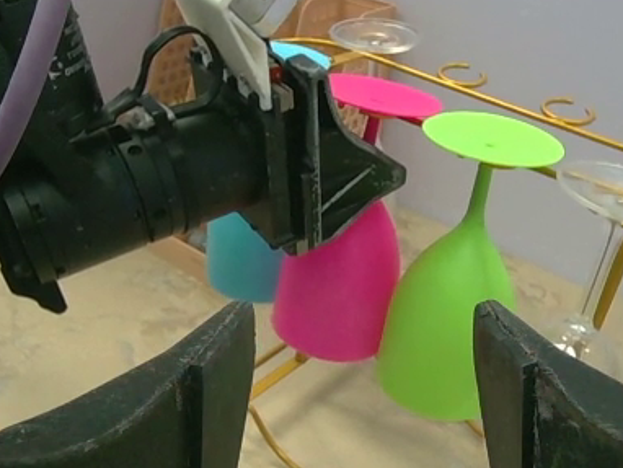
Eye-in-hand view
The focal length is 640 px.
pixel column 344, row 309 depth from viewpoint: 40.0 cm
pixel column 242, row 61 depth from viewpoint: 27.0 cm
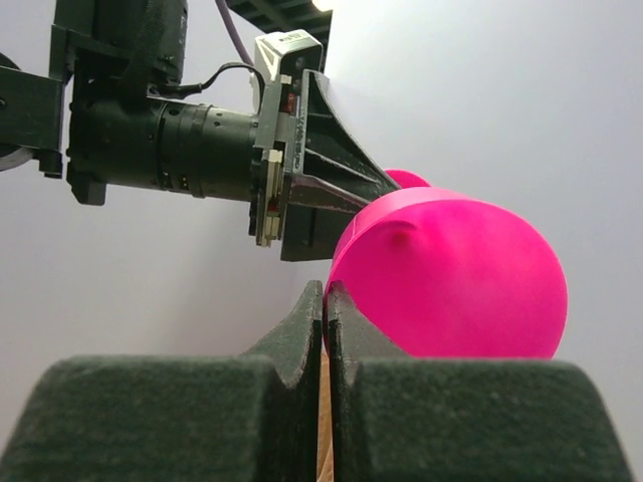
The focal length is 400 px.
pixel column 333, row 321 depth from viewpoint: 10.2 cm
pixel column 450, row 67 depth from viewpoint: 79.1 cm
